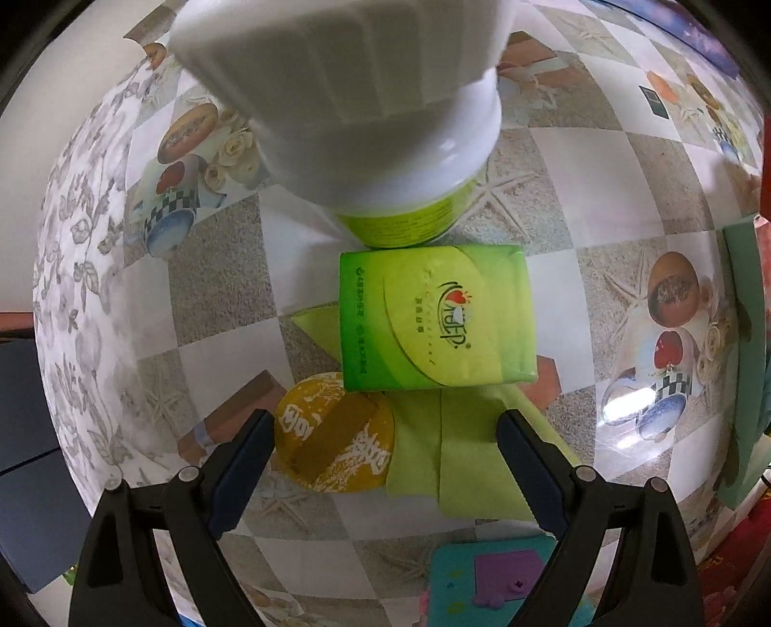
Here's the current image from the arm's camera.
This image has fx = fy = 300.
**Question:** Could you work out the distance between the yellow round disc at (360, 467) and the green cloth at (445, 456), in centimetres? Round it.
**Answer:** 3 centimetres

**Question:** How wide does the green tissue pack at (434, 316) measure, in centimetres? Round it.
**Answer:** 4 centimetres

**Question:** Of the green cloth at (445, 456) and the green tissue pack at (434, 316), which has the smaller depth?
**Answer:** the green tissue pack

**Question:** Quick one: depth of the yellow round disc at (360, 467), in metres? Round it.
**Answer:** 0.10 metres

